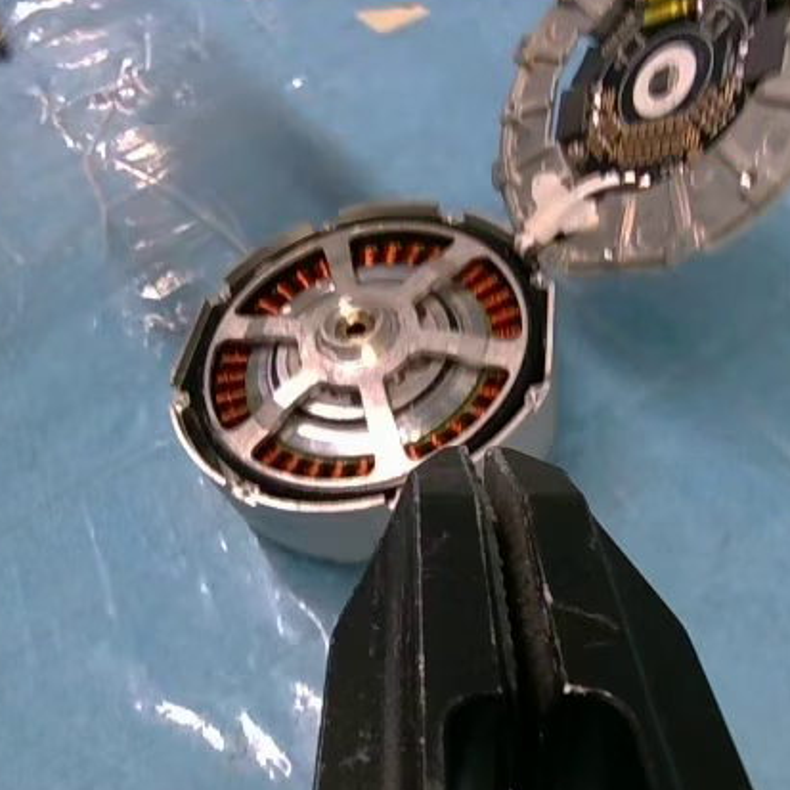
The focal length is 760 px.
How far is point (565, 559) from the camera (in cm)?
7.1
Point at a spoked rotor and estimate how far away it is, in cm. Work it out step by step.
Position in the image: (345, 352)
Edges: (204, 472), (538, 270)
Apparent span = √((538 - 204)² + (472 - 270)²) = 390 px
Real span ≈ 9.0 cm
Depth = focal length · real span / apparent span = 760 · 9.0 / 390 = 17.5 cm
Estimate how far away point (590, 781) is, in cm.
6.1
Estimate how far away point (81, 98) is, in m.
0.351
